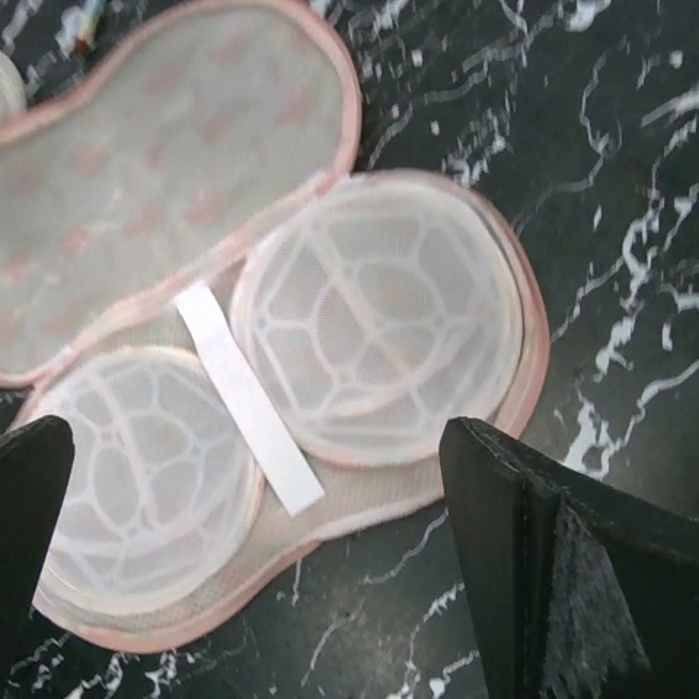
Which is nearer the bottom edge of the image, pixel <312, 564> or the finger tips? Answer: Pixel <312, 564>
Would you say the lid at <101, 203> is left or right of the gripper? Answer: Left
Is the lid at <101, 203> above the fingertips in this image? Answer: Yes
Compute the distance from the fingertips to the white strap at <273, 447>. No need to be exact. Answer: Approximately 0.18 meters
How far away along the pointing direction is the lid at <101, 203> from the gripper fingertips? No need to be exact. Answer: Approximately 0.26 meters
